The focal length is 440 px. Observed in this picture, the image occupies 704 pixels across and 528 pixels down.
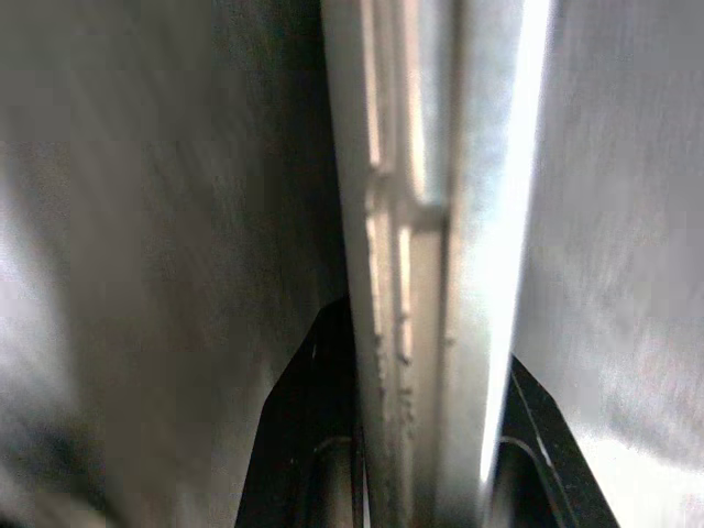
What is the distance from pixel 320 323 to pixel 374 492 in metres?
0.03

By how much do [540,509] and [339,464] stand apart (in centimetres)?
2.8

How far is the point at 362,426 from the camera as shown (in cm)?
6.4

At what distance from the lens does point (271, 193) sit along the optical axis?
75 mm

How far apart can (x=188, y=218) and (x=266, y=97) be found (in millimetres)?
25

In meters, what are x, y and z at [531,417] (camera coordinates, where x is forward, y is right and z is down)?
(0.064, 0.027, 0.023)

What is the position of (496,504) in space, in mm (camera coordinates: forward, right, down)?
(64, 21, 36)

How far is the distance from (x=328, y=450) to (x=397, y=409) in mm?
12

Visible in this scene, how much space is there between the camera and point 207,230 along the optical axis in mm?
77

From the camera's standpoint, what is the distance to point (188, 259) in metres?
0.08

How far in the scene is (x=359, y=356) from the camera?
0.06 meters

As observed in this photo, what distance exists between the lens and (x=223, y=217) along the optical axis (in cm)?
7.6

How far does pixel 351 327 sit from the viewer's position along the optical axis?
7.3 centimetres

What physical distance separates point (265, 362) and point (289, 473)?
3.6 cm

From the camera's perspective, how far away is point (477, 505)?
0.197 feet

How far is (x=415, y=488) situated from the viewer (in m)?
0.06

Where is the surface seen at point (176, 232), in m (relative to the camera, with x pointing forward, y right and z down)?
(0.077, -0.031, -0.005)

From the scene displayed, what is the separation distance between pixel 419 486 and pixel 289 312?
1.61 inches
